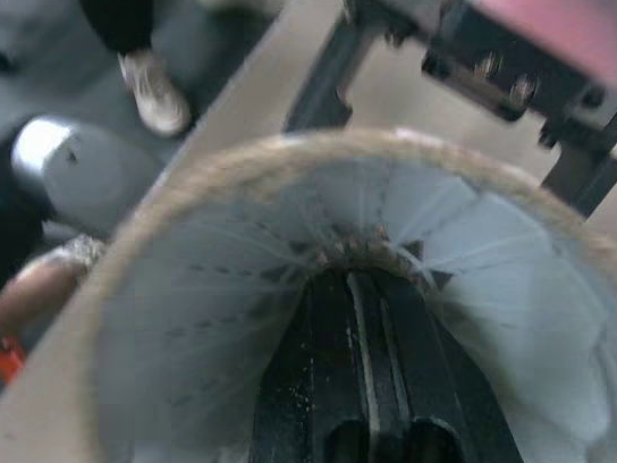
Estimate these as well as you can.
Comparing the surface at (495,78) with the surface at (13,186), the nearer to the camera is the surface at (495,78).
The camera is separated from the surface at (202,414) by 8 cm.
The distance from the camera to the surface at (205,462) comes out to 7 cm.
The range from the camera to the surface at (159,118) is 101 cm.
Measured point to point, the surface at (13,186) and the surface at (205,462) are 33 cm apart.
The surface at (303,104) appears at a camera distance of 11 cm.
